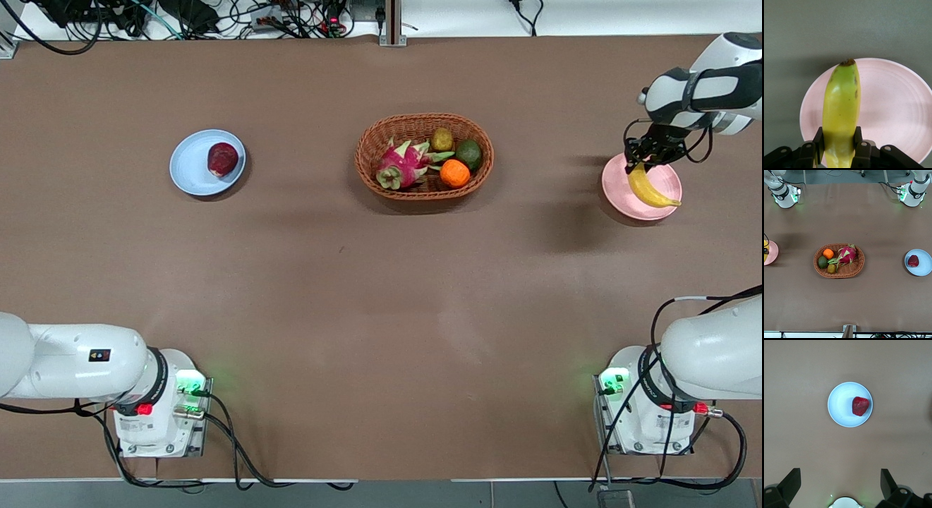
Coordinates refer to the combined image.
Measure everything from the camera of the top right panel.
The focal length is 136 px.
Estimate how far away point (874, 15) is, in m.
0.178
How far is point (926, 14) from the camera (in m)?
0.173
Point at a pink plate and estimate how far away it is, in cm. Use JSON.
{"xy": [900, 104], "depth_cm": 20.1}
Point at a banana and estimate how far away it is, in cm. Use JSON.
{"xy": [841, 101], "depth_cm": 12.1}
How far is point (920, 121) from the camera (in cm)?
20.0
